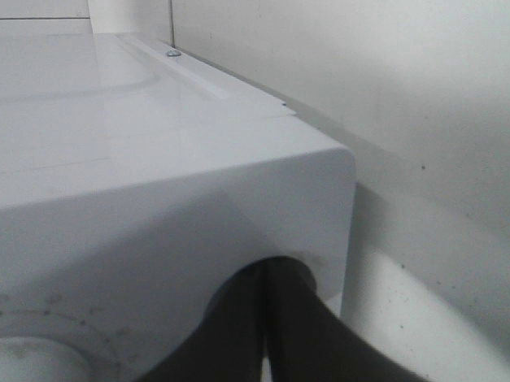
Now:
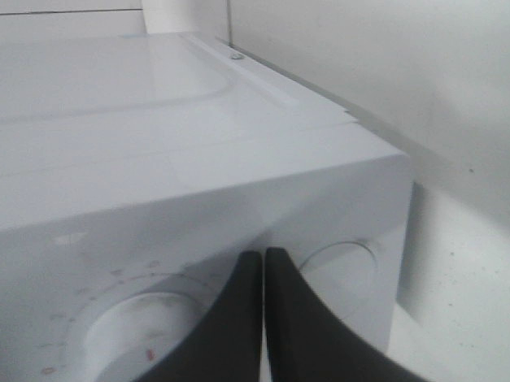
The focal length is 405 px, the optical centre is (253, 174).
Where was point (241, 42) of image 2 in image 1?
[182, 42]
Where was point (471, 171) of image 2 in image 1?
[422, 168]
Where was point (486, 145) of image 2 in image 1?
[438, 136]
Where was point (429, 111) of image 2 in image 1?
[375, 102]
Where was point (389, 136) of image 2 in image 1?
[333, 134]
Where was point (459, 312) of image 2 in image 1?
[412, 335]
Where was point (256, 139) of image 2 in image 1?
[172, 129]
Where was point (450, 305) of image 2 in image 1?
[401, 327]
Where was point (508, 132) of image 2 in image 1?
[464, 119]
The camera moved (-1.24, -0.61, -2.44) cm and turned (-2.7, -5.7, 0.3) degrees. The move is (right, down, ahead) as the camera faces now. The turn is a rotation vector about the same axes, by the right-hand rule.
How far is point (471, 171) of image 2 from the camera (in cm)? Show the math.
Same point in image 1: (422, 168)
Lens distortion: small
With the camera's turn undone = (422, 168) rotated by (2.7, 5.7, -0.3) degrees = (472, 147)
Parallax in y = 147 - 171 = -24 px
Pixels from centre = 147 - 174 = -27 px
Depth = (focal length · move down - pixels from centre · move ahead) / parallax = (405 · (-0.61) - (-27) · (-2.44)) / (-24) = (-247.05 - 65.88) / (-24) = -312.93 / (-24) = 13.0 cm
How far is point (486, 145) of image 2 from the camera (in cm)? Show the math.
Same point in image 1: (438, 136)
Lens distortion: small
With the camera's turn undone = (438, 136) rotated by (2.7, 5.7, -0.3) degrees = (490, 113)
Parallax in y = 113 - 145 = -32 px
Pixels from centre = 113 - 174 = -61 px
Depth = (focal length · move down - pixels from centre · move ahead) / parallax = (405 · (-0.61) - (-61) · (-2.44)) / (-32) = (-247.05 - 148.84) / (-32) = -395.89 / (-32) = 12.4 cm
